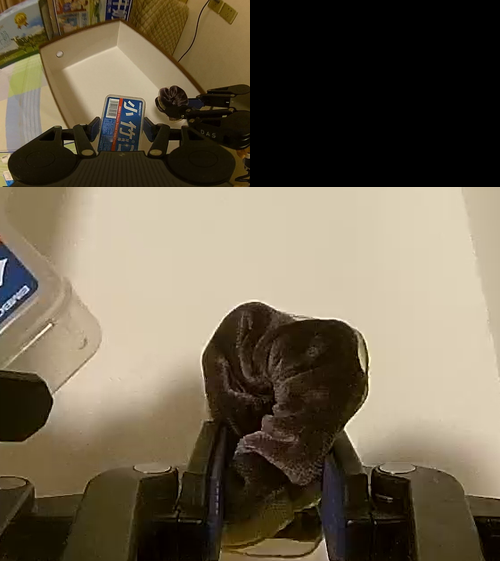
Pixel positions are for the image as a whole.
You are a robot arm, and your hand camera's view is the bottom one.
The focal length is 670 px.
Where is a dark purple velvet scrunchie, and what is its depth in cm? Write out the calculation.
Pixel: (286, 387)
Opposite edges: (278, 310), (304, 509)
Span in pixels = √((304 − 278)² + (509 − 310)²) = 201 px
True span ≈ 4.1 cm
Depth = focal length × true span / span in pixels = 670 × 4.1 / 201 = 13.7 cm
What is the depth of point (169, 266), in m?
0.309
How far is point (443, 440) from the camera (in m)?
0.248
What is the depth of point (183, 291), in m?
0.301
